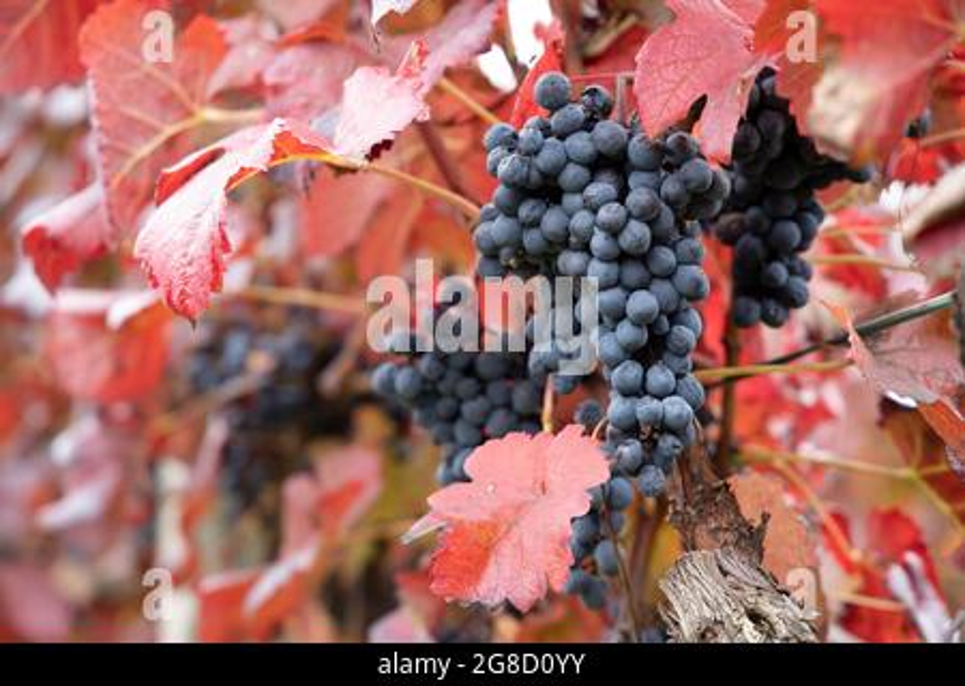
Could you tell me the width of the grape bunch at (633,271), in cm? about 7.8 cm
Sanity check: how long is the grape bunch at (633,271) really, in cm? about 19.0 cm
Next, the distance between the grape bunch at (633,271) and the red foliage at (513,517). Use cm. about 9.7 cm
